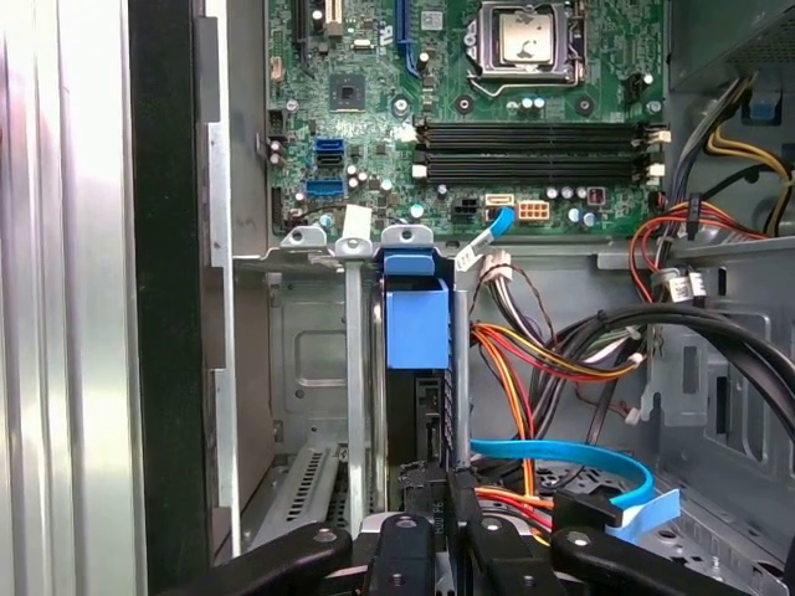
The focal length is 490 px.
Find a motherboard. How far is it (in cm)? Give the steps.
Pixel: (437, 114)
Edge pixels: (267, 119), (661, 119)
Span in pixels = 661 - 267 = 394 px
Actual span ≈ 24.6 cm
Distance from the camera = focal length × actual span / span in pixels = 490 × 24.6 / 394 = 30.6 cm
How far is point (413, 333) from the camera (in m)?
0.167
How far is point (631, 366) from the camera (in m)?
0.264
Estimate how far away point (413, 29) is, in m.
0.303
